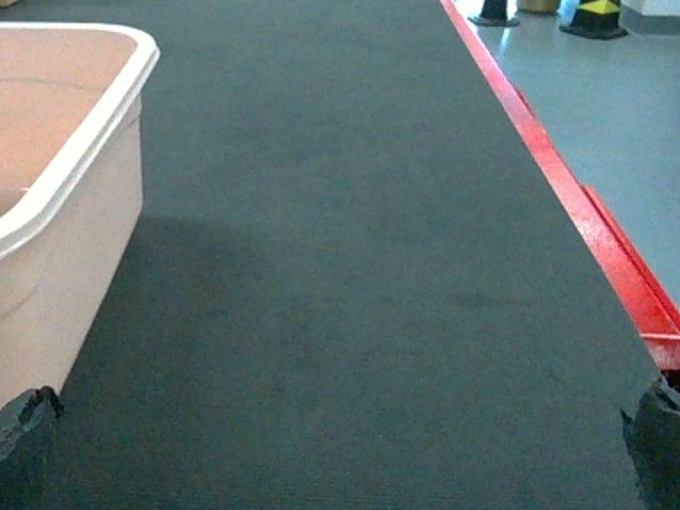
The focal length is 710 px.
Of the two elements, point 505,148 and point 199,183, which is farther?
point 505,148

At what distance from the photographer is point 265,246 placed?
555 mm

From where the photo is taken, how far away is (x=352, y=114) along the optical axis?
0.813 meters

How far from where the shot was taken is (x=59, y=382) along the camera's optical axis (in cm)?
37.4

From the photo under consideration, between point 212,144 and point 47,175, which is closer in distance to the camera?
point 47,175

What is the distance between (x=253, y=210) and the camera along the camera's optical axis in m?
0.605

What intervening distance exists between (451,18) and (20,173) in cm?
86.0

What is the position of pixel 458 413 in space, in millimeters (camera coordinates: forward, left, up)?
(411, -66, -90)

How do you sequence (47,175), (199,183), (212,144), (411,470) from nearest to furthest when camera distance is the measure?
(47,175) → (411,470) → (199,183) → (212,144)

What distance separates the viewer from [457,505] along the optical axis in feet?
1.193

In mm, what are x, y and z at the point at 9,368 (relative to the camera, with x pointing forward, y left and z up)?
(318, 154, -53)

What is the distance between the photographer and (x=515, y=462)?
1.262 ft

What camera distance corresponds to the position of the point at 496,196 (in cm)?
65.2

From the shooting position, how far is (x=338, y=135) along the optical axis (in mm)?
760

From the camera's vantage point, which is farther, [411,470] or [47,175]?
[411,470]

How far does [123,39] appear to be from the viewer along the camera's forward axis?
1.651ft

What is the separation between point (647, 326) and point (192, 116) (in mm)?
515

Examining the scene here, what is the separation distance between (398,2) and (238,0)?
28.8 cm

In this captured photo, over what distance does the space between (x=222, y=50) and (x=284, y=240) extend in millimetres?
535

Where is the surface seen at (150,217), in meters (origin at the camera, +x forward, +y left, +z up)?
(0.580, 0.159, 0.031)

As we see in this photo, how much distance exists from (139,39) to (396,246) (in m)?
0.248

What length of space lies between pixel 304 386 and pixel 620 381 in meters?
0.190

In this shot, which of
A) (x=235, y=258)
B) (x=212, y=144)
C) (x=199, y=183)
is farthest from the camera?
(x=212, y=144)
